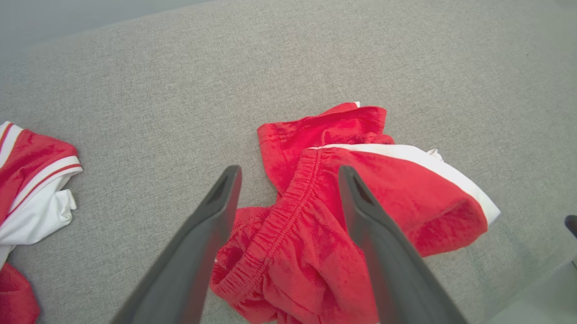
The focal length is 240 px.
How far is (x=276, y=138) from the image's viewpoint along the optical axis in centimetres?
23.2

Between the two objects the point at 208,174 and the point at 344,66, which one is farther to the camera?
the point at 344,66

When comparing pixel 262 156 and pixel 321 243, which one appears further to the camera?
pixel 262 156

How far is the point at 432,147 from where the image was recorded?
0.892ft

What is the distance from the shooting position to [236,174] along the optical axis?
0.097 metres

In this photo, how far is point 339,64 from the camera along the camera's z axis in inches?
11.73

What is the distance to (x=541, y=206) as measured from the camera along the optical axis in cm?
27.6

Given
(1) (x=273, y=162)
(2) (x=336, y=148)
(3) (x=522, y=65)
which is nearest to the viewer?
(2) (x=336, y=148)

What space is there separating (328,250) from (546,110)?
0.382 metres

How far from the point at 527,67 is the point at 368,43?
0.241 m

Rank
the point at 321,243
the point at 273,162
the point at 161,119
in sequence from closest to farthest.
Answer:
the point at 321,243 < the point at 273,162 < the point at 161,119

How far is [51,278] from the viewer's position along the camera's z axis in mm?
195

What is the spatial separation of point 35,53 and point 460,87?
545mm

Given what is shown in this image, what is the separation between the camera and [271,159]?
230 mm

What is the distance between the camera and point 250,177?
0.786 feet

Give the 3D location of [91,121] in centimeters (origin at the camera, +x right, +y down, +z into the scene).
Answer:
(-20.9, -4.3, 24.4)

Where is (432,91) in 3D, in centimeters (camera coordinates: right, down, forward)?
(17.8, -8.7, 29.8)

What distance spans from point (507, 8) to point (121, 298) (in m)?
0.656

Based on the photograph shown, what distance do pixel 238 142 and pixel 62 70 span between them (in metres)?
0.237

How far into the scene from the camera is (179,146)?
24.2 centimetres

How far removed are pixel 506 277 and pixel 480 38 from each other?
0.321m

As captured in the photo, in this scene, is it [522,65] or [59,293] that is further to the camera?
[522,65]

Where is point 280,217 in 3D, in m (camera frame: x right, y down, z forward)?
(-0.005, 0.036, 0.160)
